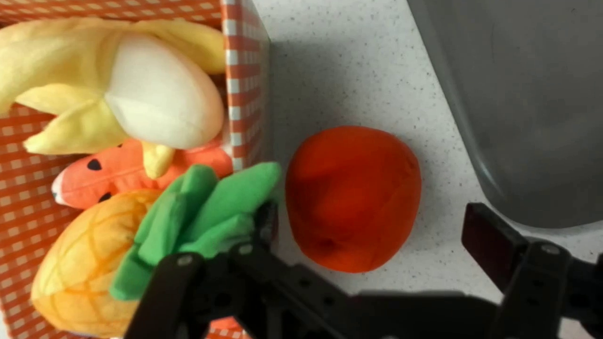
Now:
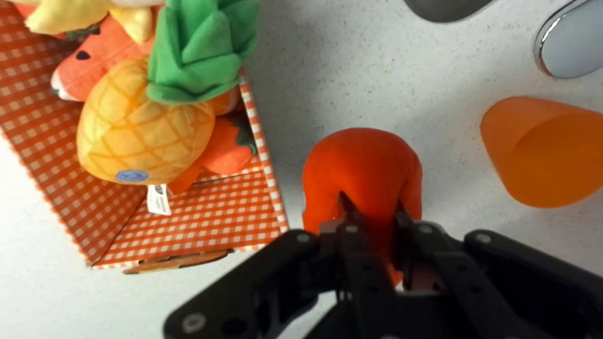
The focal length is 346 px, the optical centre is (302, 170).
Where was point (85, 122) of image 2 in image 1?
[44, 266]
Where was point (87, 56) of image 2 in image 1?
[99, 167]
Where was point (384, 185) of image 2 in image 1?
moved
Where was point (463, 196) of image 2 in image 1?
out of view
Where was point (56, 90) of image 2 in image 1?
[54, 194]
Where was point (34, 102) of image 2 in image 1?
[30, 196]
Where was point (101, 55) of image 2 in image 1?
[113, 170]
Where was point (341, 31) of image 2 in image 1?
hidden
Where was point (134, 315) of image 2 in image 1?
out of view
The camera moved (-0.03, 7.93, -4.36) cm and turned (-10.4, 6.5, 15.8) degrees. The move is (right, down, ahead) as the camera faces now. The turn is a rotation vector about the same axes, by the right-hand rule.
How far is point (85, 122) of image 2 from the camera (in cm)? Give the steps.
In image 1: (44, 266)
Lens distortion: small
Corrected for the turn = (44, 266) rotated by (10.4, -6.5, -15.8) degrees = (24, 281)
Shift in y = 281 - 122 = 159 px
Pixels from centre = 281 - 170 = 111 px
Depth = (focal length * move down - pixels from centre * move ahead) / shift = (346 * 7.93 - 111 * (-4.36)) / 159 = (2743.78 - (-483.96)) / 159 = 3227.74 / 159 = 20.3 cm
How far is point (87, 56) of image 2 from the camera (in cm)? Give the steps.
In image 1: (99, 167)
Lens distortion: small
Corrected for the turn = (99, 167) rotated by (10.4, -6.5, -15.8) degrees = (41, 168)
Shift in y = 168 - 56 = 112 px
Pixels from centre = 168 - 170 = -2 px
Depth = (focal length * move down - pixels from centre * move ahead) / shift = (346 * 7.93 - (-2) * (-4.36)) / 112 = (2743.78 - 8.72) / 112 = 2735.06 / 112 = 24.4 cm
